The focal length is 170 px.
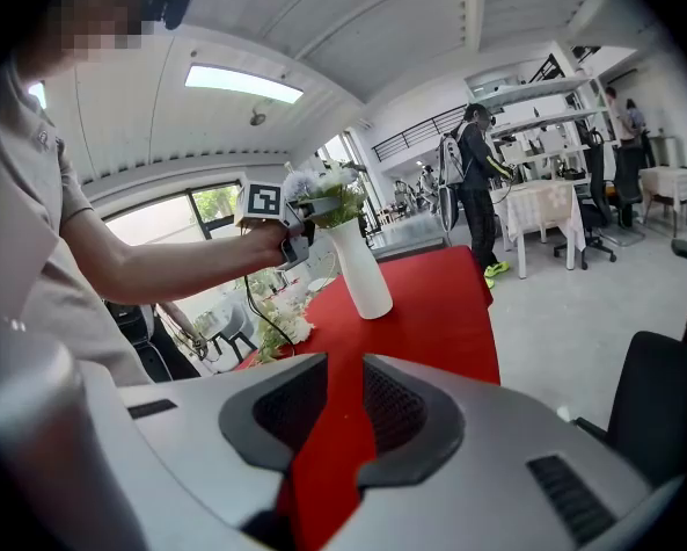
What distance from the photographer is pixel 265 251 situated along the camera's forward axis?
11.48 inches

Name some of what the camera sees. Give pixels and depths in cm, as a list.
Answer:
- vase (360, 274): 38.6 cm

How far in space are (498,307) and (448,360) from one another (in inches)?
55.46

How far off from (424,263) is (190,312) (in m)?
3.011

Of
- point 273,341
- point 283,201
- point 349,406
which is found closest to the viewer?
point 349,406

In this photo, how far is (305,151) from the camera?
318.7cm

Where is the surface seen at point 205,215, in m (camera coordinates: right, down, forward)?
(-2.210, -0.949, 2.312)

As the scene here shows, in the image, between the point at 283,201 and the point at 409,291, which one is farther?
the point at 409,291

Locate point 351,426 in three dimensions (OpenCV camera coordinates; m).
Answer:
(0.010, 0.209, 0.200)

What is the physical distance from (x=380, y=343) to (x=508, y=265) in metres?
2.021

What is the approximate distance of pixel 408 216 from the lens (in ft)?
19.766

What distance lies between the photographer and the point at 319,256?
3.031 m

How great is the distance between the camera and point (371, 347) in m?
0.335

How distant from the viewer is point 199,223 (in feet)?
7.183

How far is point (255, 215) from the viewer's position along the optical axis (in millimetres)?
253

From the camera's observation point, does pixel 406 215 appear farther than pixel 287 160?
Yes

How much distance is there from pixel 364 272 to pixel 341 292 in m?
0.308

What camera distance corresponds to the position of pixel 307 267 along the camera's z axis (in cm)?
281.3
